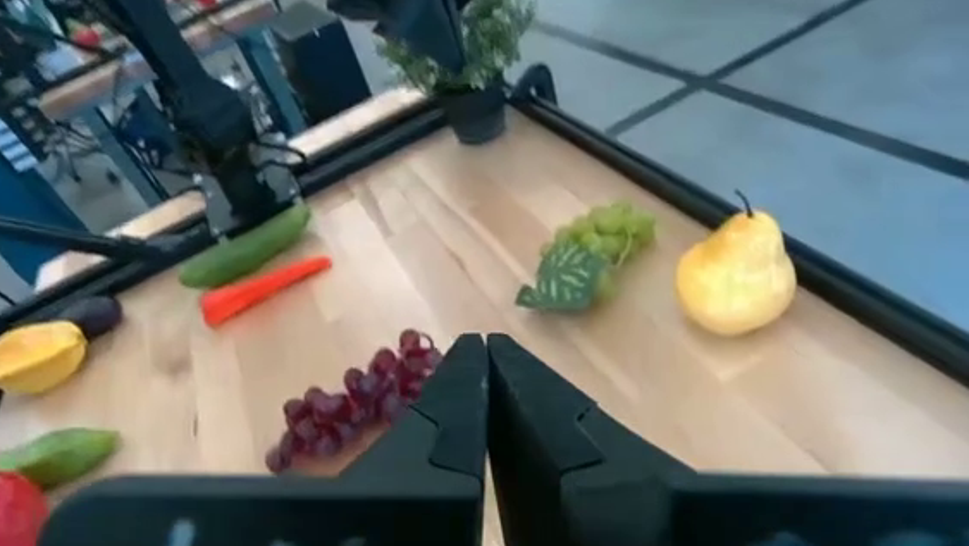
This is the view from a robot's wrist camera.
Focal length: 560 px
Prompt: the green leaf @ (x=572, y=266) how wide
Measure in centimetres.
Response: 4.8 cm

Prompt: Distance, the yellow fruit @ (x=33, y=357) to the green leaf @ (x=572, y=266)? Measure in centimetres.
Response: 56.8 cm

Prompt: The yellow fruit @ (x=33, y=357) is how far from the camera? Measure in centimetres.
Response: 59.2 cm

